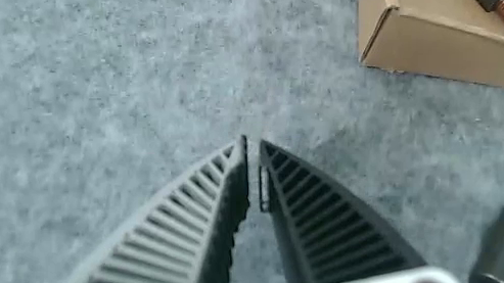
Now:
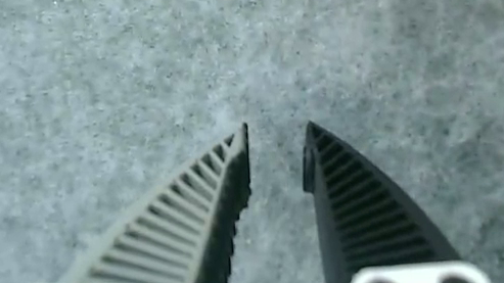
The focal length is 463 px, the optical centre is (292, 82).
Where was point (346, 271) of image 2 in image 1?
on the gripper
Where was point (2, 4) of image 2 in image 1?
out of view
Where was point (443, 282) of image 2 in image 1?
on the gripper
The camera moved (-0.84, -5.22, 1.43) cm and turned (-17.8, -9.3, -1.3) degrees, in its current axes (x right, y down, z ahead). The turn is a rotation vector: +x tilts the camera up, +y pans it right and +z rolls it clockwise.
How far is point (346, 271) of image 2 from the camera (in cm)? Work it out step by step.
In image 1: it moves with the camera, so can't triangulate
Depth by eye ≈ 8.4 cm
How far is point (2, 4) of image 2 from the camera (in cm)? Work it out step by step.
In image 1: out of view, so can't triangulate
Depth by eye ≈ 15.9 cm
